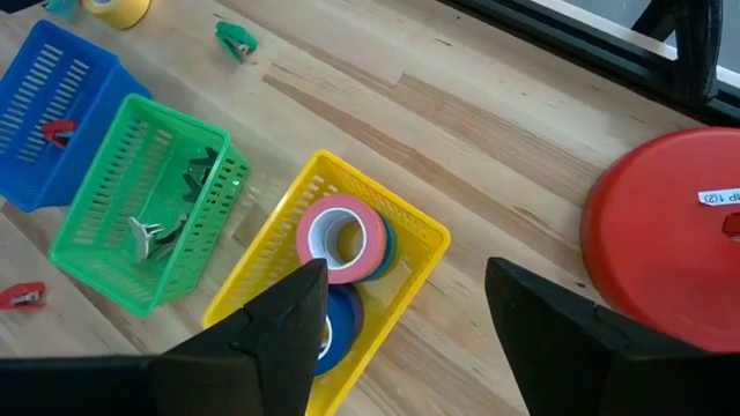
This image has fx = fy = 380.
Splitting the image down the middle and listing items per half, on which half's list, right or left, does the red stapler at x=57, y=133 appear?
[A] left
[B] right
A
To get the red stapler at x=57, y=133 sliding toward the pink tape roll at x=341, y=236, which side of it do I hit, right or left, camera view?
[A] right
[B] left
B
